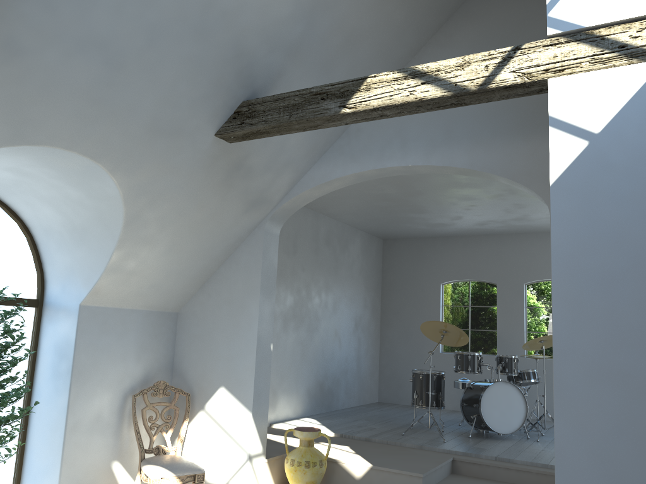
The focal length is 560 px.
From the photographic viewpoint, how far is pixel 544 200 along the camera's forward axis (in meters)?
4.16

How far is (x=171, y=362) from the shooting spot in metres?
5.66

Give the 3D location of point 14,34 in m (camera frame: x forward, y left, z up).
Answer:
(2.86, 1.58, 1.06)

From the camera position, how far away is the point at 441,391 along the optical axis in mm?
7267

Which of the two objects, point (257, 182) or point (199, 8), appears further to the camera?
point (257, 182)

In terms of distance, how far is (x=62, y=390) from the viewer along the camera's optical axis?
4.69 metres

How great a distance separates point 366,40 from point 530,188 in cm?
171

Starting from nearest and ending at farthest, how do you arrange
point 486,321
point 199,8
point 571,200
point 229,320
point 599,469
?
point 599,469
point 571,200
point 199,8
point 229,320
point 486,321

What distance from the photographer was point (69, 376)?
4673 mm

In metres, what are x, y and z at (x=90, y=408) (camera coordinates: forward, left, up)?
(4.80, 2.00, -1.43)

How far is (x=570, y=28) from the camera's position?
3.01 m

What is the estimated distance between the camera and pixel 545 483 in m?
5.31

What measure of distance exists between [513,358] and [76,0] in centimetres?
625

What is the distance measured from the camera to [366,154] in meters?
4.97

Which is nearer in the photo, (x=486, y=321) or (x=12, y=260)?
(x=12, y=260)

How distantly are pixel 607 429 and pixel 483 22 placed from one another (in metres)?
3.36

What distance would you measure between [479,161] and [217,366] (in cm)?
307

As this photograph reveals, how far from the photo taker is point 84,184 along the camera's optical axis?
4.11 meters

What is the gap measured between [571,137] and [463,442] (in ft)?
14.8

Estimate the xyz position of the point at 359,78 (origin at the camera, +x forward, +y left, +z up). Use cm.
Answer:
(364, -24, 107)

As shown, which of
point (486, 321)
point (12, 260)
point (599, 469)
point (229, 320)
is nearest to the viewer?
point (599, 469)

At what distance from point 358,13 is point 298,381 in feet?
16.8
